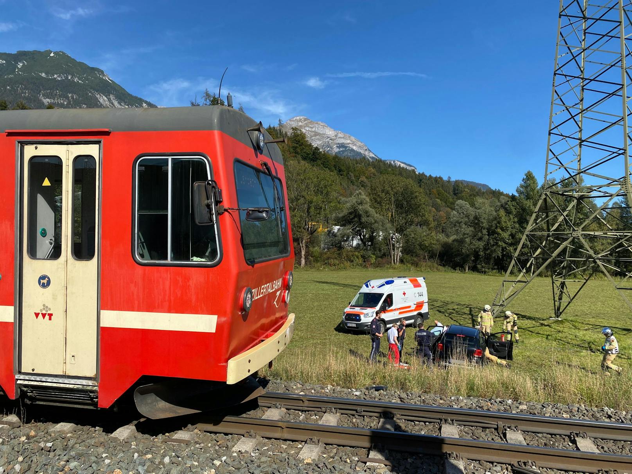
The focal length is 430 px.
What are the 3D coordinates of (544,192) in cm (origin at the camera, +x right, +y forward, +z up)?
(908, 1719, 177)

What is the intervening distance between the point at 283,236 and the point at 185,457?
311 cm

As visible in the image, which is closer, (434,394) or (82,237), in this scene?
(82,237)

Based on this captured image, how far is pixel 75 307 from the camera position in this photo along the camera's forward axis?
4832mm

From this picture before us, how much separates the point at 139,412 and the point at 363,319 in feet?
48.5

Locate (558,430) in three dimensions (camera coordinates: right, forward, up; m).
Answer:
(3.20, 5.69, -2.54)

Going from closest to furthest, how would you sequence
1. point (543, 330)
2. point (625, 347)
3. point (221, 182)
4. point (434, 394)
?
point (221, 182), point (434, 394), point (625, 347), point (543, 330)

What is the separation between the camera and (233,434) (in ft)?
17.8

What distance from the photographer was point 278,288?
20.1 ft

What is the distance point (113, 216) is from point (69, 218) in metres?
0.61

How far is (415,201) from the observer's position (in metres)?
69.0

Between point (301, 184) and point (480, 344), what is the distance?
1853 inches

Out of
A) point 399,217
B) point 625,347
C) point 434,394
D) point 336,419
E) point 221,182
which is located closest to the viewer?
point 221,182

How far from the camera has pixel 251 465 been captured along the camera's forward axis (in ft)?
15.4

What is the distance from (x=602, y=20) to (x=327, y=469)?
59.4 ft

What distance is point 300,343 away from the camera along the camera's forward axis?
16484 millimetres

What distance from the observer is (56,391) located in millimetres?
4922

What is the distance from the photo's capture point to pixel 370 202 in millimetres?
69938

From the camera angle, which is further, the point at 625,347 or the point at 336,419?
the point at 625,347

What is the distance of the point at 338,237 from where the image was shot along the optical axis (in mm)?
61656

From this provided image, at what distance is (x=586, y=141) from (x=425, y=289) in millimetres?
9949

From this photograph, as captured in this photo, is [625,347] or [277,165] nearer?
[277,165]

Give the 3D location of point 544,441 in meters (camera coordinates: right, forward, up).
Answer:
(2.90, 5.47, -2.59)
